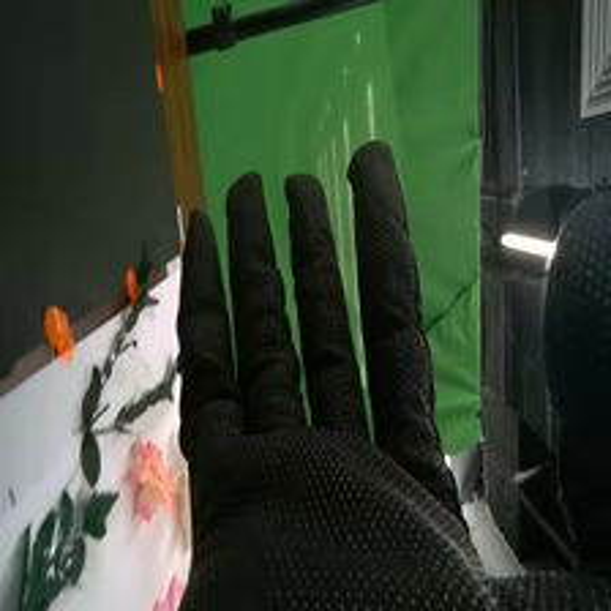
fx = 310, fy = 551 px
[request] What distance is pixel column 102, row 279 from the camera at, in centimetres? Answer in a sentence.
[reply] In camera coordinates, pixel column 102, row 279 has a depth of 22.7 cm.
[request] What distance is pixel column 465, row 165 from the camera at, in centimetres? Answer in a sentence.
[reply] In camera coordinates, pixel column 465, row 165 has a depth of 146.7 cm.
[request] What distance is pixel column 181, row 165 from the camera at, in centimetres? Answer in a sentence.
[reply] In camera coordinates, pixel column 181, row 165 has a depth of 41.9 cm.
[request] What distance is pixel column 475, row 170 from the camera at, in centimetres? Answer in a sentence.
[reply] In camera coordinates, pixel column 475, row 170 has a depth of 147.1 cm.
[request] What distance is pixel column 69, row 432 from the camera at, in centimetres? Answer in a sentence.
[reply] In camera coordinates, pixel column 69, row 432 has a depth of 18.4 cm.
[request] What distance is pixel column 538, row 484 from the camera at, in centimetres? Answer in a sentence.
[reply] In camera coordinates, pixel column 538, row 484 has a depth of 263.9 cm.
